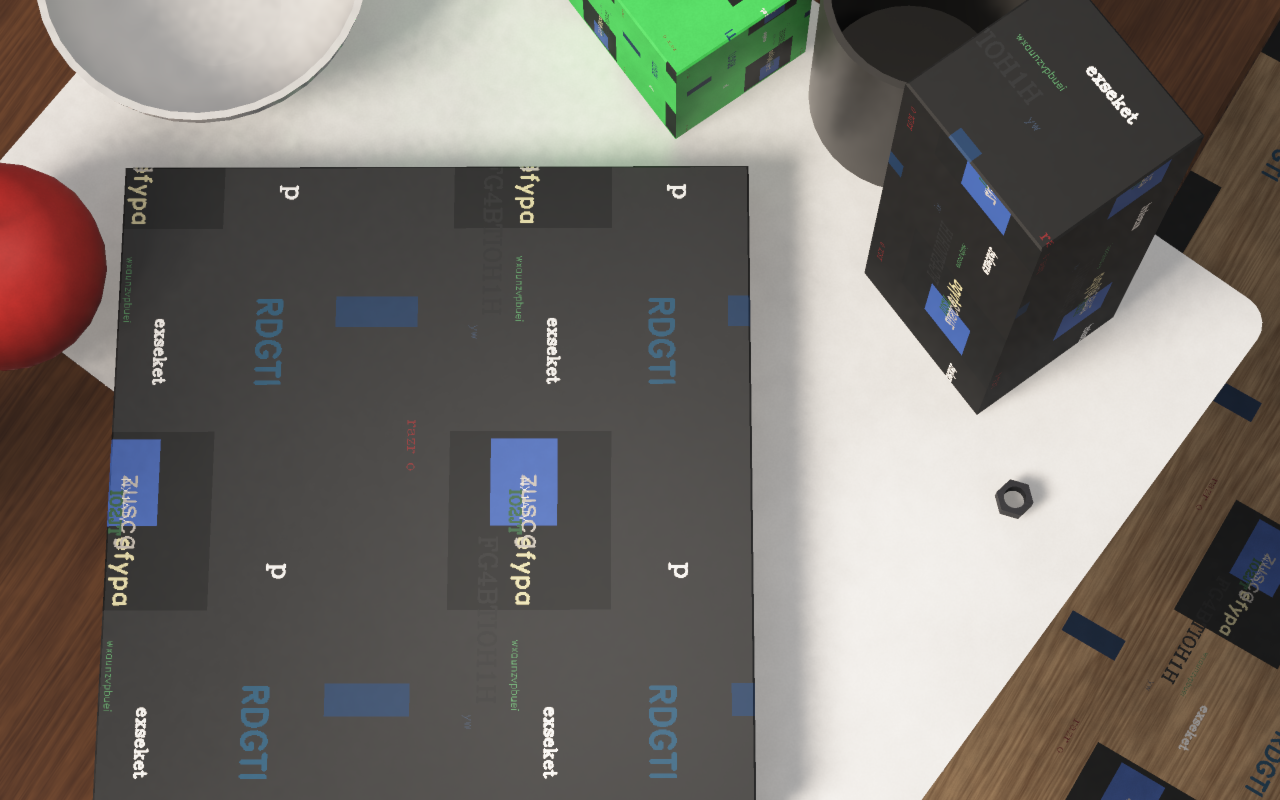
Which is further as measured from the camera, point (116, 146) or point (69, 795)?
point (116, 146)

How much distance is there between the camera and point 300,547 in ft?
3.559

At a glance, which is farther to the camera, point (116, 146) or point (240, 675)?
point (116, 146)

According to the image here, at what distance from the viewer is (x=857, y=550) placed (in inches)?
43.60

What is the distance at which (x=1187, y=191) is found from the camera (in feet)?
6.977

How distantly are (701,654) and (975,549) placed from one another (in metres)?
0.119

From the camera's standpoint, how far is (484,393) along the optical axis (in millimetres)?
1101

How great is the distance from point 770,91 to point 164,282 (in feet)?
0.839

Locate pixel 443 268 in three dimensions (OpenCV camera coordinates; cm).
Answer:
(-7.7, -5.1, 111.5)

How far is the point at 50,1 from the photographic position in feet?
3.706

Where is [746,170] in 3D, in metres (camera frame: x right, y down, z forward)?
(0.042, -0.090, 1.126)

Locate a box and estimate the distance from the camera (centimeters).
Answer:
(1024, 192), 93.7 centimeters

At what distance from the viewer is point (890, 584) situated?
110.4 cm

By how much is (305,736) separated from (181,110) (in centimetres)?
25.7

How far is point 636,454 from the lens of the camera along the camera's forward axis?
3.589 feet

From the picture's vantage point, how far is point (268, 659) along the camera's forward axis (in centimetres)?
107.3

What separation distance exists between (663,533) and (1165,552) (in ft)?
3.396
